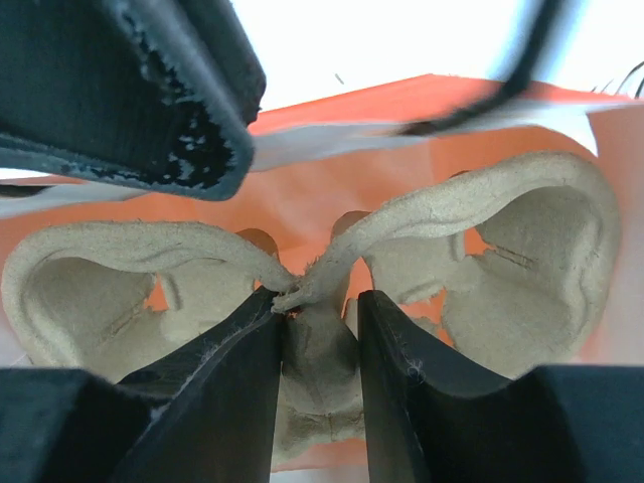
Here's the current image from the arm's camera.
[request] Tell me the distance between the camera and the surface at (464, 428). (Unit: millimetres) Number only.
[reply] 42
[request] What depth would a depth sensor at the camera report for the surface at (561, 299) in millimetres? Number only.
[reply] 143
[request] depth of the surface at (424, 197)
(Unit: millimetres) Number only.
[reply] 113
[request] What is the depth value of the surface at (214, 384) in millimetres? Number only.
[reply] 65
